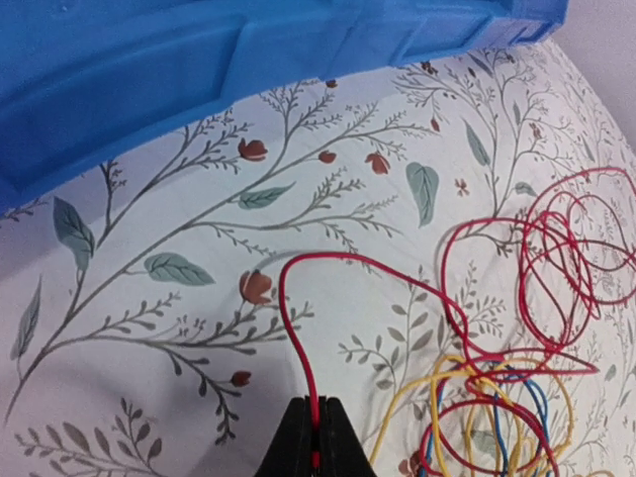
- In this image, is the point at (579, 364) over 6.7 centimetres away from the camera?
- yes
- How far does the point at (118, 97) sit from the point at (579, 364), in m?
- approx 0.256 metres
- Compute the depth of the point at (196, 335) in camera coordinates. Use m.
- The depth is 0.101 metres.
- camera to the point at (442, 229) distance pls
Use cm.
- The depth is 15.0 centimetres.
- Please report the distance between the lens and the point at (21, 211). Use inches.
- 3.5 inches from the camera.
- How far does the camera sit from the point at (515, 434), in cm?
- Roughly 13.0 centimetres.
